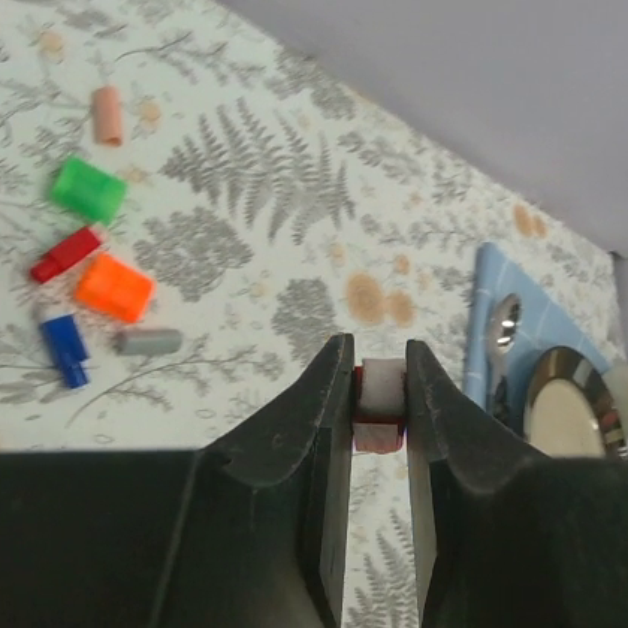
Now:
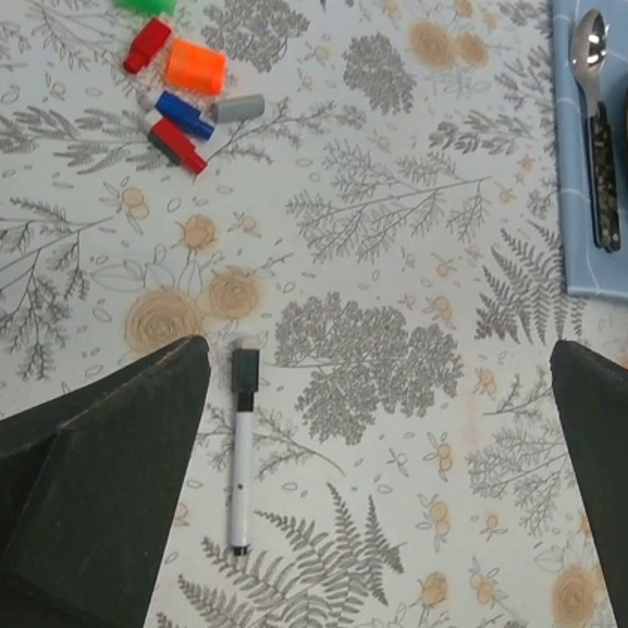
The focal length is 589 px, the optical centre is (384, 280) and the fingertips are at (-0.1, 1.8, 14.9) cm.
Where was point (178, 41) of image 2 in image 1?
[105, 256]
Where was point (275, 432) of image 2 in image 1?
out of view
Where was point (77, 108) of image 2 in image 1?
out of view
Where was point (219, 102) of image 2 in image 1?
[129, 332]
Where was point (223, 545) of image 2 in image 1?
out of view
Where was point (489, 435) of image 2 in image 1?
out of view
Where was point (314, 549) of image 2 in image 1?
out of view
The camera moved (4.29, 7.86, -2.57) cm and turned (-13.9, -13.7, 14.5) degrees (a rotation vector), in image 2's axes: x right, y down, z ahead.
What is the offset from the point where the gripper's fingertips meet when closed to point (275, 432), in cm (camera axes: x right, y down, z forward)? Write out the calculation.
In image 1: out of view, so can't triangulate
Estimated depth ≈ 32.2 cm
Right of the camera = (x − centre x) × depth ÷ focal length = (275 − 384) × 32.2 ÷ 589 = -6.0 cm
Down from the camera = (y − centre y) × depth ÷ focal length = (432 − 280) × 32.2 ÷ 589 = 8.3 cm
Offset = (right, down, depth) − fingertips = (-6.0, 8.3, 32.2) − (-0.1, 1.8, 14.9) = (-5.9, 6.5, 17.3) cm
If I closed now, would that point be between the fingertips? no
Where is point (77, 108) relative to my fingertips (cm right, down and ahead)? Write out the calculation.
In image 1: out of view, so can't triangulate
Estimated depth ≈ 30.7 cm
Right of the camera ≈ -16.2 cm
Down from the camera ≈ -9.1 cm
Offset = (right, down, depth) − fingertips = (-16.2, -9.1, 30.7) − (-0.1, 1.8, 14.9) = (-16.1, -10.9, 15.8) cm
If I closed now, would that point be between the fingertips? no
